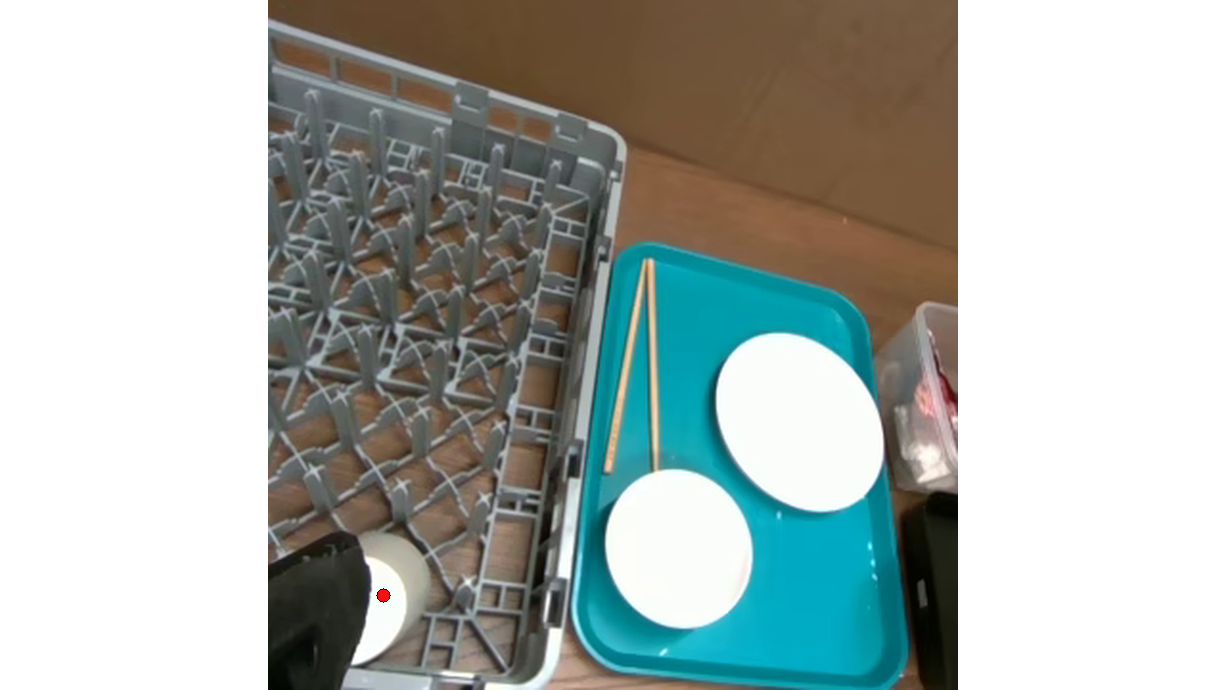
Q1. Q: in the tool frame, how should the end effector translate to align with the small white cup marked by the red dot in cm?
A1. 15.6 left and 20.1 down

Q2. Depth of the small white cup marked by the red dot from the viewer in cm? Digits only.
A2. 34.1

